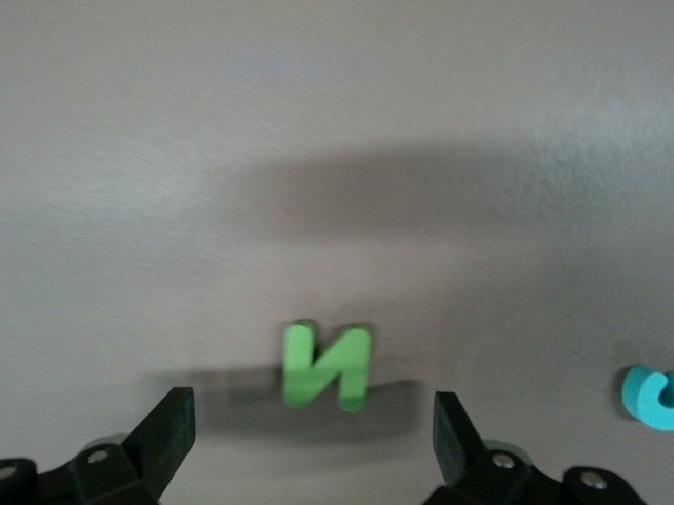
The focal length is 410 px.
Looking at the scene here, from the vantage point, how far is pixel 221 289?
0.15 meters

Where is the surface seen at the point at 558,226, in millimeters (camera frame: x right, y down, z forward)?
(79, -11, 147)

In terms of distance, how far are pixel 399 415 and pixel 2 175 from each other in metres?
0.17

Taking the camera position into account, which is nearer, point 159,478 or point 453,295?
point 159,478

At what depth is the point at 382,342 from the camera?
0.15 meters

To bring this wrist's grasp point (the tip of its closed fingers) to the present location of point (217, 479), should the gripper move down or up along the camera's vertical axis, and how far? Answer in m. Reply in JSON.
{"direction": "down", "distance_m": 0.027}

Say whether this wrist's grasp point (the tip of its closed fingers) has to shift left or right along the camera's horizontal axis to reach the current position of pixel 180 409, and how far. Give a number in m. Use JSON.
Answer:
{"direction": "left", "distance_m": 0.044}

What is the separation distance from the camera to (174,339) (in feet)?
0.50

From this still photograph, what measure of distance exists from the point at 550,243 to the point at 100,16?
17.4 centimetres

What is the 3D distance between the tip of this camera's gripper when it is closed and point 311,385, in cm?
2.2

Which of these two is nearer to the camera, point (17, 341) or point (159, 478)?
point (159, 478)

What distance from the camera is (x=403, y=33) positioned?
136 mm

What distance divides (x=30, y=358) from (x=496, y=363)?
0.18 m

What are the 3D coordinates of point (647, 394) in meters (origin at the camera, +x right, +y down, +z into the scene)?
(0.113, 0.050, 0.148)

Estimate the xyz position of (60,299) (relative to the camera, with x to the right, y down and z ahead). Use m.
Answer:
(-0.104, 0.016, 0.150)

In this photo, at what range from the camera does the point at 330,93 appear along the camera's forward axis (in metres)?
0.14

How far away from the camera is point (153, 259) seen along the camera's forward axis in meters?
0.15

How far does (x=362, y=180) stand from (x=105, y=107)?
92 millimetres

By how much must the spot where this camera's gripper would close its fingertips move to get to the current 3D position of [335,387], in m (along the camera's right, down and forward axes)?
(0.008, -0.012, -0.008)

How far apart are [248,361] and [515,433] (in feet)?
0.35

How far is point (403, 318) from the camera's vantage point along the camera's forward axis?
0.15m

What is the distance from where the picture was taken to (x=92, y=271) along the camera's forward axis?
0.15 m

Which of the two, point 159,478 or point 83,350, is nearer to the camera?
point 159,478

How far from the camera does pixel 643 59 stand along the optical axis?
13.8 centimetres
